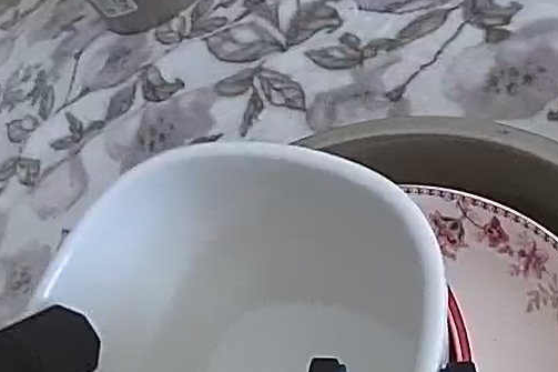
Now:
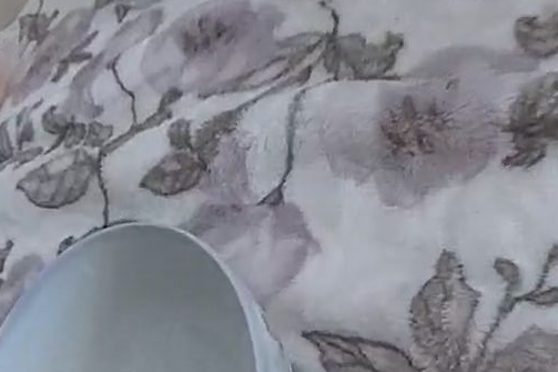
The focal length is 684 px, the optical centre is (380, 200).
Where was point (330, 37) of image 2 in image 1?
out of view
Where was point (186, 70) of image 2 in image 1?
out of view
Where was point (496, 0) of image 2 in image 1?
out of view
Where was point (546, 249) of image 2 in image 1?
out of view
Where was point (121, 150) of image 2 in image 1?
out of view
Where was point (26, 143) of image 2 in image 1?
out of view
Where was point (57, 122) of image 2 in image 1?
out of view
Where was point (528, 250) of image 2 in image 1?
out of view
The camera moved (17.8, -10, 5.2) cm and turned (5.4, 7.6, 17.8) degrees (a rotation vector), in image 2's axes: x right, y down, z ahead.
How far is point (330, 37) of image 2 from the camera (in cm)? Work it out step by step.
In image 1: out of view, so can't triangulate
Depth by eye ≈ 25.9 cm
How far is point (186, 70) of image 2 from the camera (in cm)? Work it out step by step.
In image 1: out of view, so can't triangulate
Depth by eye ≈ 29.2 cm
